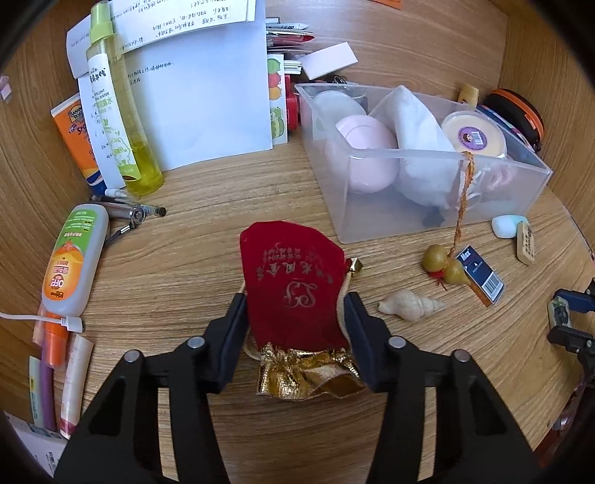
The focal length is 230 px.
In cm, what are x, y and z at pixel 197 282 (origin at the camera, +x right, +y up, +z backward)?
(-6.5, -2.7, -13.7)

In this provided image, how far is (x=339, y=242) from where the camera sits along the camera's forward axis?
15.7cm

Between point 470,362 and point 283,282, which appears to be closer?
point 470,362

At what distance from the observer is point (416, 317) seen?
113 mm

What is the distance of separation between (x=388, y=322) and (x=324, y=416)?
0.063m

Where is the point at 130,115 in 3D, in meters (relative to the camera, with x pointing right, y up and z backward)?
(-0.155, 0.116, -0.146)

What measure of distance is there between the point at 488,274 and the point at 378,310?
0.097 metres

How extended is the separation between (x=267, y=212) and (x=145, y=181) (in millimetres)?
137

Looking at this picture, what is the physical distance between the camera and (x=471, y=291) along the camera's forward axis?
127mm

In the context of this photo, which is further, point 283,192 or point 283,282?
point 283,192

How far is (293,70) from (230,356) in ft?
0.840

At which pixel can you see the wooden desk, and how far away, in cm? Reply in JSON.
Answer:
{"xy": [208, 231], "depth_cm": 16.5}

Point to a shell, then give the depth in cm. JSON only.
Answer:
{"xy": [409, 305], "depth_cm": 11.3}

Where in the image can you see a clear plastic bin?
(372, 209)

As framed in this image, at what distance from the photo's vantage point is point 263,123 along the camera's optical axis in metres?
0.221

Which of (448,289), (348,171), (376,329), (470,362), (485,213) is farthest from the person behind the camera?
(485,213)

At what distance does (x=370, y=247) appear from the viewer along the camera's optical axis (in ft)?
0.509

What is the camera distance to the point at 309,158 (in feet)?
0.710

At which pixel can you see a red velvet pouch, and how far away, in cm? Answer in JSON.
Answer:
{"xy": [294, 268], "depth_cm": 11.2}

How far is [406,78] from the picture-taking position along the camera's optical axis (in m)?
0.300

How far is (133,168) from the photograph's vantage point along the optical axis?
17.2 cm

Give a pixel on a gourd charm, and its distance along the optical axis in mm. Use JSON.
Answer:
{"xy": [446, 270], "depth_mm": 127}
